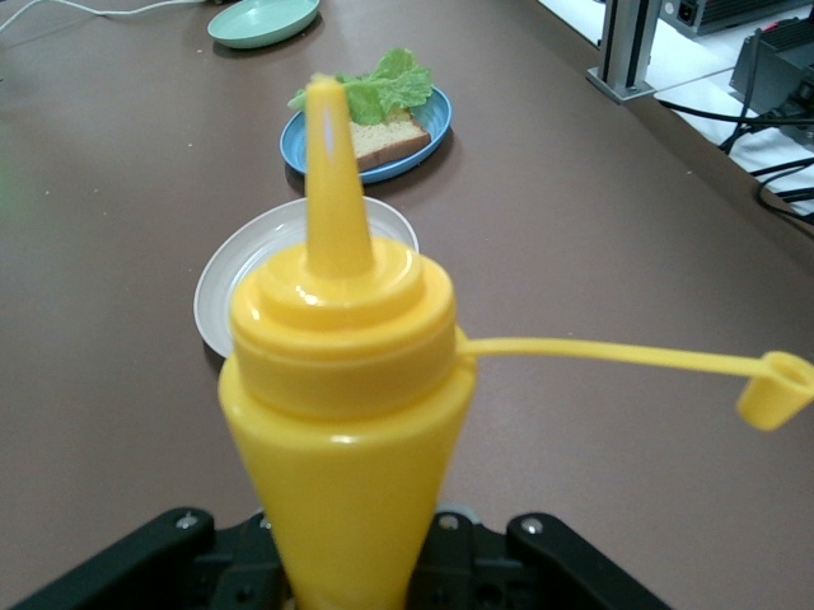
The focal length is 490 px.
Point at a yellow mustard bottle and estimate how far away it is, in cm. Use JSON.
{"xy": [346, 381], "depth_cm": 6.9}
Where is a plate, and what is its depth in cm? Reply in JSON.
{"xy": [434, 115], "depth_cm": 56.0}
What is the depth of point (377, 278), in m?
0.075
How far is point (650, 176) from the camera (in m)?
0.464
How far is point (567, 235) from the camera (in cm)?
43.3
